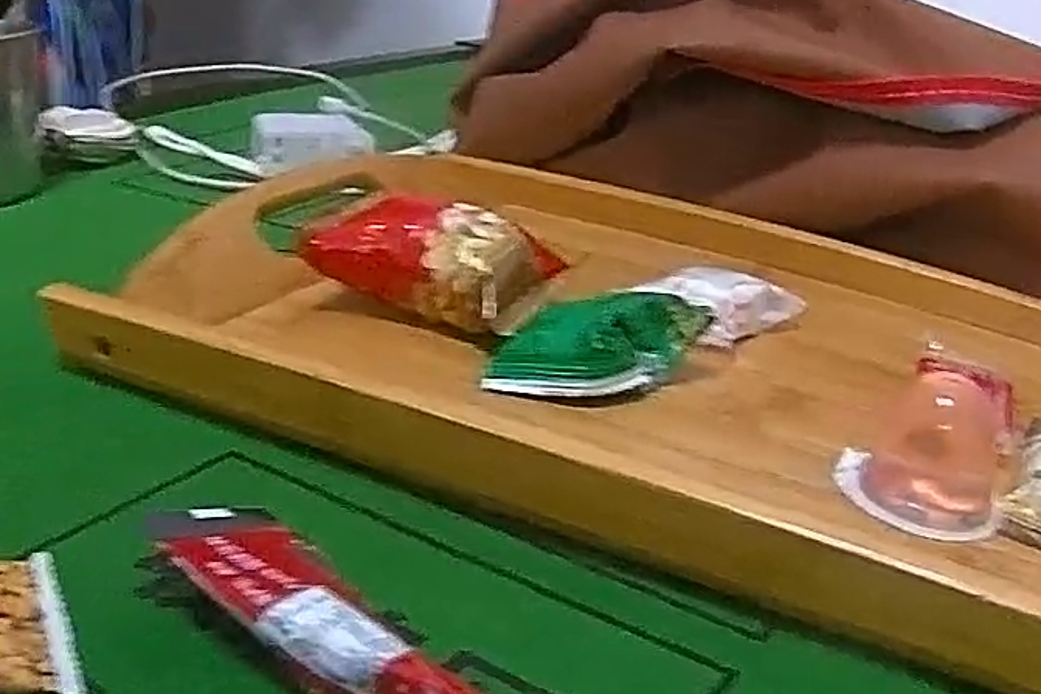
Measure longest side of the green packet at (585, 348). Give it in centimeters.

7.0 cm.

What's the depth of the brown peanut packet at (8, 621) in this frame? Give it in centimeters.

24.1 cm.

